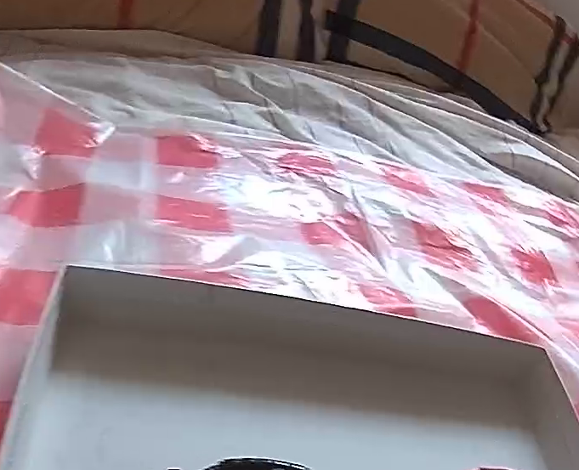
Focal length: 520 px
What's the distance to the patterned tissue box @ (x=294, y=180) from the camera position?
can't see any patterned tissue box
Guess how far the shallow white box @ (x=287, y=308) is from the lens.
~27 cm
